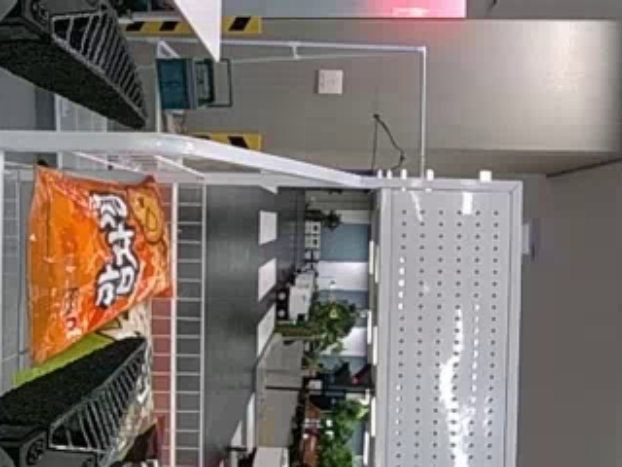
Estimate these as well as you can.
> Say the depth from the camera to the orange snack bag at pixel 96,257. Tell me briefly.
Roughly 0.40 metres.
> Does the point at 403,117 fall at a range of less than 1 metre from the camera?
No
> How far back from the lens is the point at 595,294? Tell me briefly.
Roughly 2.30 metres.
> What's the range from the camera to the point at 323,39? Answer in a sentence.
It's 2.17 metres away.
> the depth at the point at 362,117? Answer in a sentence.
It's 2.16 metres away.
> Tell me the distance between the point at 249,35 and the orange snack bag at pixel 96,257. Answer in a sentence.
My estimate is 2.04 metres.
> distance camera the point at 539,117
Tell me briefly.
2.10 metres from the camera.
